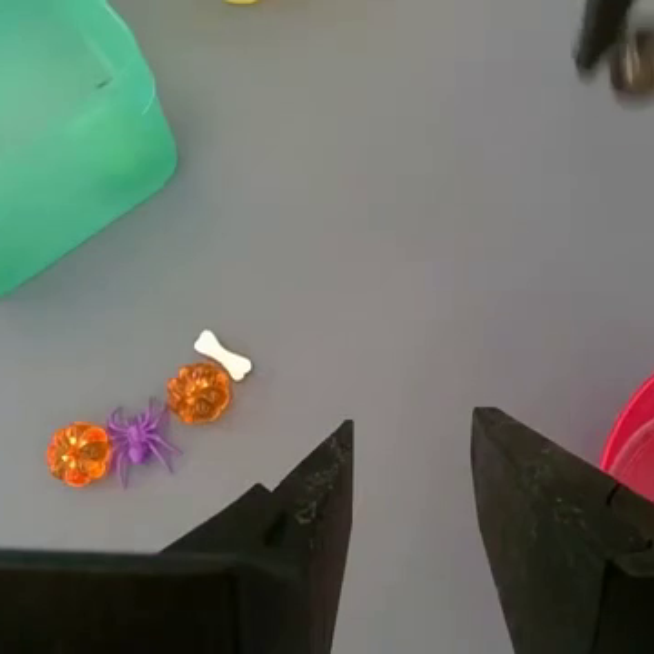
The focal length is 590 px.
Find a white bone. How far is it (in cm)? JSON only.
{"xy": [224, 355], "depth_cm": 23.3}
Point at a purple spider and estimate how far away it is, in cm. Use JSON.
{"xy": [140, 436], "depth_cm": 22.2}
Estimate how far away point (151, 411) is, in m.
0.229
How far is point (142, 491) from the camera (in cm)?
22.0
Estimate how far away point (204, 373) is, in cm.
22.5
